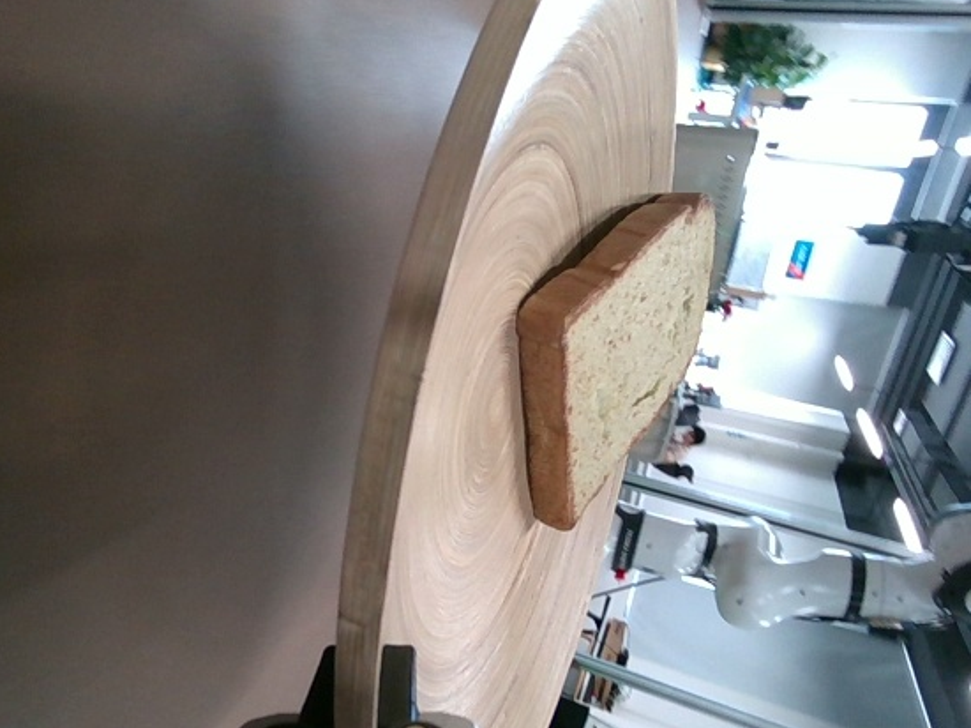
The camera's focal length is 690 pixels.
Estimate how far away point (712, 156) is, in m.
1.016
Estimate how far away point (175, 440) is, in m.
0.257
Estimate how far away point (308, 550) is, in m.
0.378
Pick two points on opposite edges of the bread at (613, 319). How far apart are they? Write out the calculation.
Real span ~ 12.5 cm
Endpoints: (526, 463), (690, 194)
Span in the image = sqrt((690 - 526)**2 + (463 - 194)**2) = 315 px
